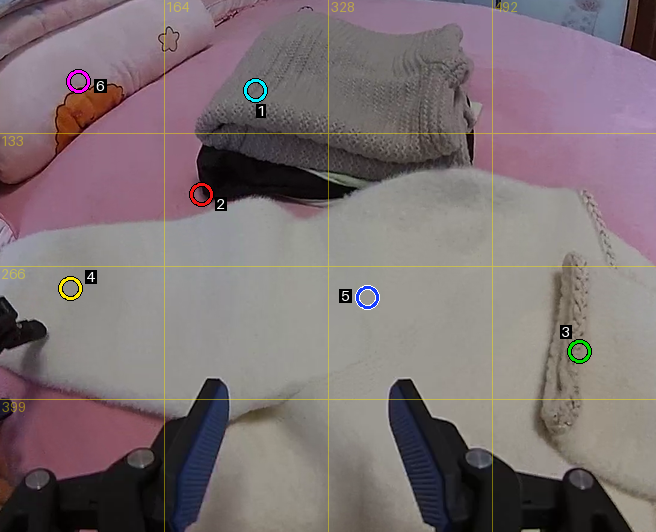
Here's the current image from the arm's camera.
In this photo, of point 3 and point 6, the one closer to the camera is point 3.
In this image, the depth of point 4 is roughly 27.1 cm.
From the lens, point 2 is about 35.8 cm away.
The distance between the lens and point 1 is 31.2 cm.
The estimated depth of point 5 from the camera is 23.7 cm.
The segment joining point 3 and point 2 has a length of 35.7 cm.
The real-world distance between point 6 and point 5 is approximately 62.9 cm.
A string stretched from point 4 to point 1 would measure 24.8 cm.
